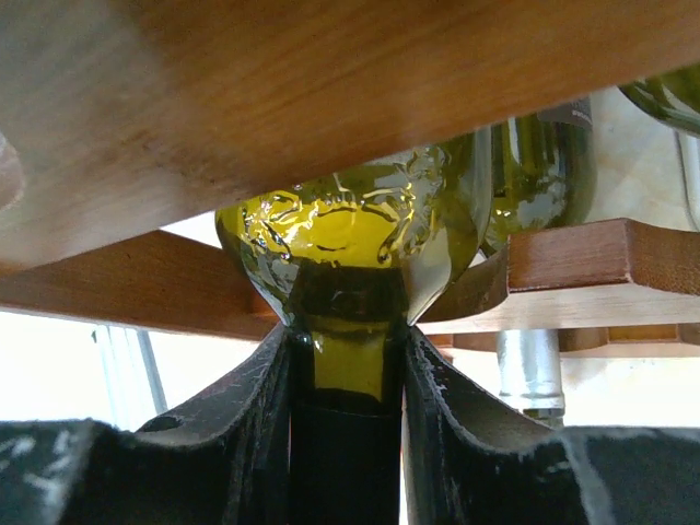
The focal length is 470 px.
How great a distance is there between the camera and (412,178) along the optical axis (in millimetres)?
95

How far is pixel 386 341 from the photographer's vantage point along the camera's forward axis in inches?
4.52

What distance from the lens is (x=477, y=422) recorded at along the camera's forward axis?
0.241 ft

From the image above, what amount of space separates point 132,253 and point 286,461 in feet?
0.25

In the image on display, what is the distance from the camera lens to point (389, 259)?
0.10 metres

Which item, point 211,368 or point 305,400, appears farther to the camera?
point 211,368

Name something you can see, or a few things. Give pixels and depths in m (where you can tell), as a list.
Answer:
- rack rail (339, 88)
- green wine bottle (360, 224): 0.096 m

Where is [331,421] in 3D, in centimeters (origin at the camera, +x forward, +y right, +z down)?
(11.1, -0.4, 3.7)

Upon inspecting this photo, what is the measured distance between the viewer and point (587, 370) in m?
0.23

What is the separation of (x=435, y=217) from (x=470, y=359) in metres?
0.18

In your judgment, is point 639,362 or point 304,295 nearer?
point 304,295

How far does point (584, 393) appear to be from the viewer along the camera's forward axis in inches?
8.87

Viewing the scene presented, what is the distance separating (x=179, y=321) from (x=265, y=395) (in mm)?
73

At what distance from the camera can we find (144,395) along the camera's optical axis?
468mm

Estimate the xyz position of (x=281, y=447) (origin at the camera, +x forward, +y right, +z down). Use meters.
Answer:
(0.106, -0.015, 0.041)

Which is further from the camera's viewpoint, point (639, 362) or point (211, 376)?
point (211, 376)

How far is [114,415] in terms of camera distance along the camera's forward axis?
0.49 m
